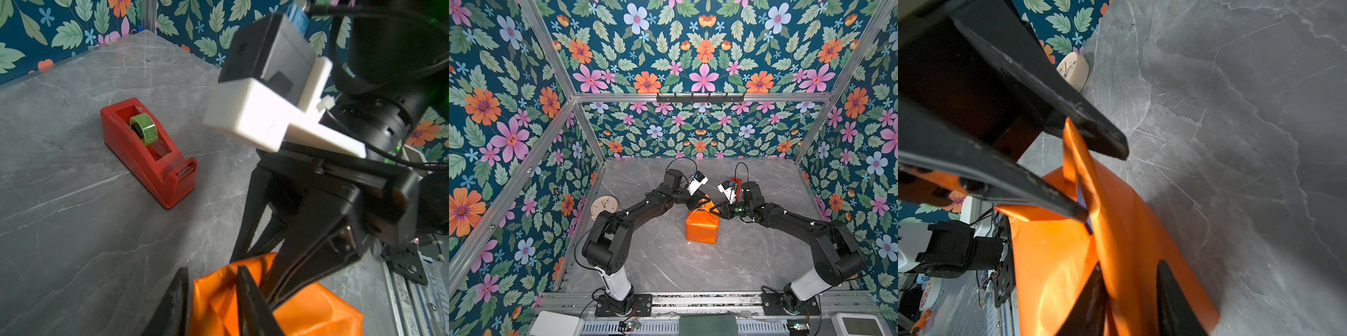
* **the point at x=1076, y=317 depth from viewpoint:** 64 millimetres
* **the round cream clock near x=1074, y=70 depth from viewpoint:** 466 millimetres
* **the point at x=904, y=161 depth from viewpoint:** 72 millimetres
* **the point at x=1293, y=35 depth from viewpoint:** 196 millimetres
